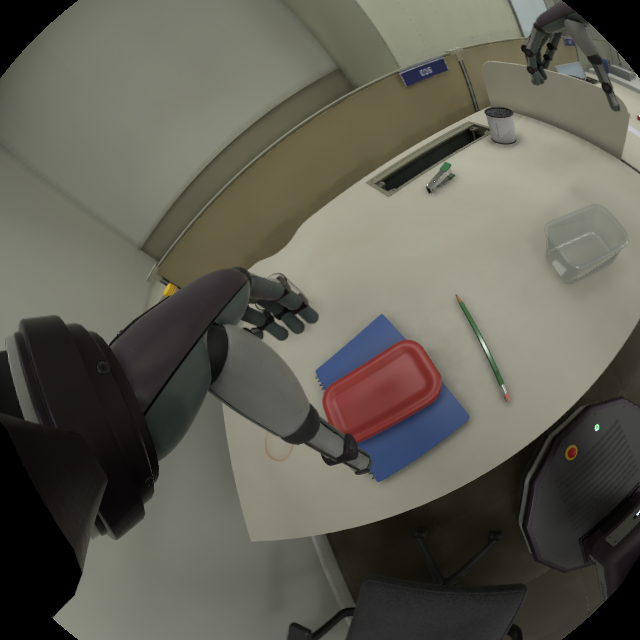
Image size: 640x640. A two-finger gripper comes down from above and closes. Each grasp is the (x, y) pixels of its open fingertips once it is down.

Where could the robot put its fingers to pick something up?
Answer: [[429, 178], [448, 187]]

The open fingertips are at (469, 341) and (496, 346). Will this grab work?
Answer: No

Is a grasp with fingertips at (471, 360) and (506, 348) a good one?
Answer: Yes

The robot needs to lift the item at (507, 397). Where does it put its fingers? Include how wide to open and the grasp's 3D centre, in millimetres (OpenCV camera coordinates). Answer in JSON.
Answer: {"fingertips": [[472, 351], [494, 339]], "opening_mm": 36, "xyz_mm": [223, 35, 276]}

